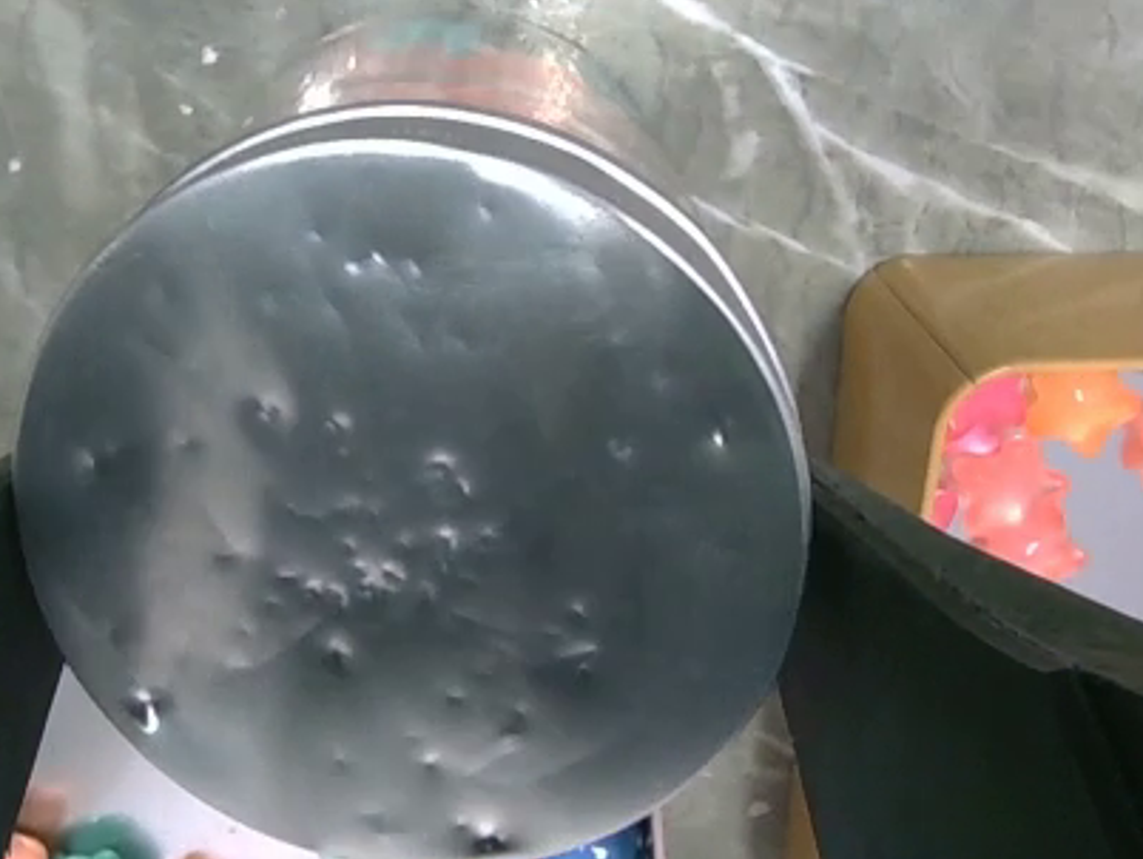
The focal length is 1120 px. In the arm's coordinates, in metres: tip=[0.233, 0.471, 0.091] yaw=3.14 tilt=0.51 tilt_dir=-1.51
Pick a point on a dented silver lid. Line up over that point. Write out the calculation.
Dented silver lid: pixel (408, 504)
Where the gripper would land: (417, 467)
Error right in the picture: about 0.001 m
Error up in the picture: about 0.014 m (as if seen from straight overhead; perspective puts the point's pixel below the landing spot)
Picture right, in the arm's axes = (cos(yaw), sin(yaw)) = (cos(3.14), sin(3.14)) = (-1.000, 0.002)
Picture up, in the arm's axes = (-sin(yaw), cos(yaw)) = (-0.002, -1.000)
Move = error right * picture right + error up * picture up = 0.001 * (-1.000, 0.002) + 0.014 * (-0.002, -1.000) = (-0.001, -0.014) m
Goal = tip + move = (0.233, 0.471) + (-0.001, -0.014) = (0.232, 0.457) m
Distance to move = sqrt((-0.001)^2 + (-0.014)^2) = 0.014 m
Already lined up (within 0.02 m)? 0.014 < 0.02, so yes
